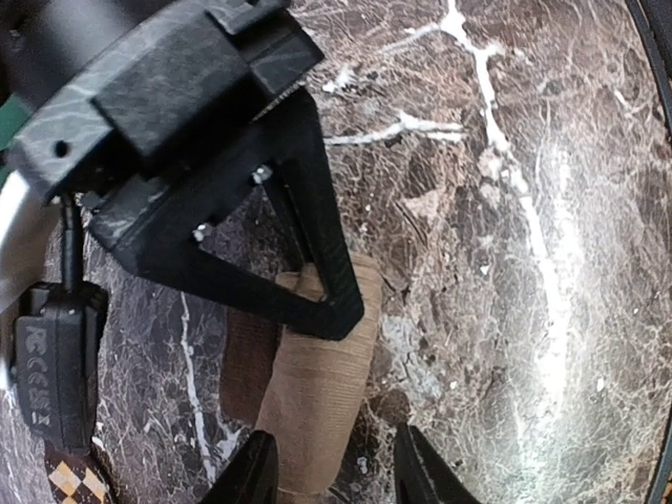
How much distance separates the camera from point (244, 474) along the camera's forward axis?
65mm

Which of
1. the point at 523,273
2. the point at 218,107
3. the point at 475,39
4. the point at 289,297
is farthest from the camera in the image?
the point at 475,39

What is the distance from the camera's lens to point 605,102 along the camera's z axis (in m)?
0.12

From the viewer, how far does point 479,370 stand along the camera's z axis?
0.13 meters

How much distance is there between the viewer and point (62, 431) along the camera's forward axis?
0.247 feet

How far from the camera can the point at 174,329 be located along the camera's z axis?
174 millimetres

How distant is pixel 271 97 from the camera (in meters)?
0.07

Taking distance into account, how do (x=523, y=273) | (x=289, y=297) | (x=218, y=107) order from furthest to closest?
(x=523, y=273) > (x=289, y=297) > (x=218, y=107)

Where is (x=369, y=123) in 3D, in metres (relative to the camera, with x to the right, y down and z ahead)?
(0.019, -0.061, 0.160)

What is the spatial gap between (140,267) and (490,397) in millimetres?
130

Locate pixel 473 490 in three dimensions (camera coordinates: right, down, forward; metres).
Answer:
(0.060, 0.098, 0.118)

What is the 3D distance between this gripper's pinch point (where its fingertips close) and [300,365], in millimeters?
35

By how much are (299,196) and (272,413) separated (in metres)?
0.08

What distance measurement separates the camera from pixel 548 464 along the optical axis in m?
0.11

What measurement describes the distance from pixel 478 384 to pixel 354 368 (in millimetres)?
50

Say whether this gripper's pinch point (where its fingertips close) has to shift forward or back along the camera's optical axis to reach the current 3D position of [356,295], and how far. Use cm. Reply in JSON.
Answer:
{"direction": "forward", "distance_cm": 3.1}

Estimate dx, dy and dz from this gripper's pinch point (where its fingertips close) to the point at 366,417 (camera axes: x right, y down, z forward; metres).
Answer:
(0.014, 0.016, 0.048)

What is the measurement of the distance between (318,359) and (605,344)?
0.379ft

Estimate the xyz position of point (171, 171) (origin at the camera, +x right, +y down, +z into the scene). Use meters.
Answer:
(-0.036, -0.019, 0.077)

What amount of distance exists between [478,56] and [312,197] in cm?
12.2

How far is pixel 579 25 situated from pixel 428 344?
0.18m

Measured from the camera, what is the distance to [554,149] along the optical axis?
0.13 m

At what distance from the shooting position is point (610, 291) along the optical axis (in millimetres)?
115

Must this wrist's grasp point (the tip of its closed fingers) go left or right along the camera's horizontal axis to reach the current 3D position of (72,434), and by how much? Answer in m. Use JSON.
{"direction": "left", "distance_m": 0.076}

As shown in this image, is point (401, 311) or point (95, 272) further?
point (95, 272)

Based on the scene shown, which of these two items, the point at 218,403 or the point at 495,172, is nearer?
the point at 495,172

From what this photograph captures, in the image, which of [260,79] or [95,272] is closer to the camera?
[260,79]
